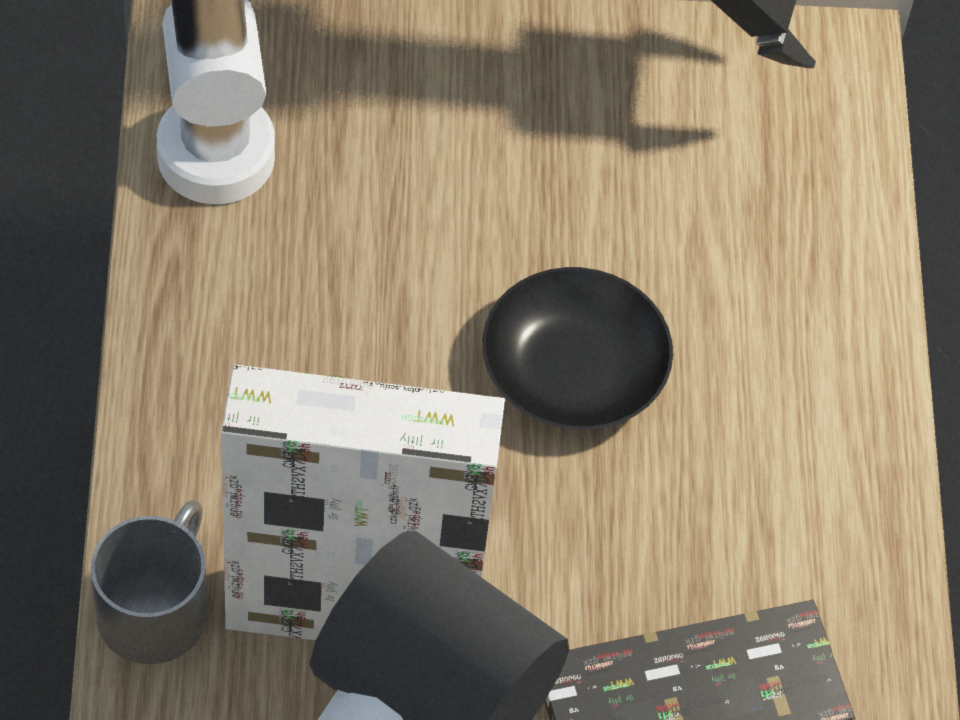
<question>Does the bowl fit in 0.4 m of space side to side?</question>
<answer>yes</answer>
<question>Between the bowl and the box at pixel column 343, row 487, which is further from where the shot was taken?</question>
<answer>bowl</answer>
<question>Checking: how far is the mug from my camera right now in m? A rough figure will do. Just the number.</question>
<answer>2.3</answer>
